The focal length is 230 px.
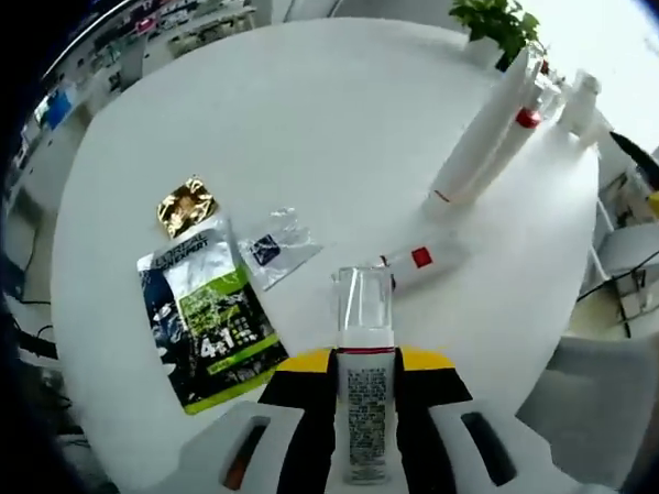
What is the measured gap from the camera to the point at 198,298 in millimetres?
178

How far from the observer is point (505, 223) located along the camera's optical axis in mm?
225

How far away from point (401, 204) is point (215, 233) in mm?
186

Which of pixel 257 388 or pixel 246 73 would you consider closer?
pixel 257 388

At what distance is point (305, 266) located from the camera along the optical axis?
197mm

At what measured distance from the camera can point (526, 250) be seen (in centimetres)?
21.2

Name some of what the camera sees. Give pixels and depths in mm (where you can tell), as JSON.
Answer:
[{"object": "small tube", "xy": [415, 260], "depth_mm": 171}, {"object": "clear-capped bottle", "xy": [365, 386]}, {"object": "clear packet", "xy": [275, 243]}, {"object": "green-and-black sachet", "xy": [206, 315], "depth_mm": 173}, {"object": "round white table", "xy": [310, 122], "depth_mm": 274}, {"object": "tall white tube", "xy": [481, 139], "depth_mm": 123}]

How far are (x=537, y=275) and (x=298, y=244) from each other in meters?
0.282

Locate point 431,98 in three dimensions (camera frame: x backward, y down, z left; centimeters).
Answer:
(-32.7, -27.0, -17.5)

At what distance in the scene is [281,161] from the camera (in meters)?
0.244

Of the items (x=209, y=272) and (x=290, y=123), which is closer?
(x=209, y=272)

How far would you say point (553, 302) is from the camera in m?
0.184

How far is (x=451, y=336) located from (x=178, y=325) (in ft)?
0.796

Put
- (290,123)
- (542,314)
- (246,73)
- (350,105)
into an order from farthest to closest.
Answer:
(246,73)
(350,105)
(290,123)
(542,314)

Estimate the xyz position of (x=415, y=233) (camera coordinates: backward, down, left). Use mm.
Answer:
(-213, -13, -82)

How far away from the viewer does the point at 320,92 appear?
308mm

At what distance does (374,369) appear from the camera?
0.097 metres

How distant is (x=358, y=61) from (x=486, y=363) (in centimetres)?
56.2
